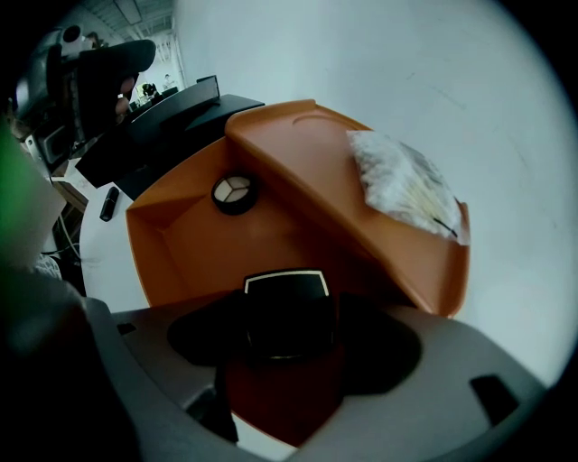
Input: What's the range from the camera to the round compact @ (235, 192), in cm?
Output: Maybe 14 centimeters.
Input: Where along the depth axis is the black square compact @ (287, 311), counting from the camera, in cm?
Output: The depth is 9 centimeters.
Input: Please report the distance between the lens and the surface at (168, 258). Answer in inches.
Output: About 4 inches from the camera.
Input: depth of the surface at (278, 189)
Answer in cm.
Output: About 12 centimeters from the camera.
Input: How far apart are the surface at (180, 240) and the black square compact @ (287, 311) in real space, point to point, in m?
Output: Roughly 0.13 meters.
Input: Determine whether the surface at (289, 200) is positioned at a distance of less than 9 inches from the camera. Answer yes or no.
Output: Yes
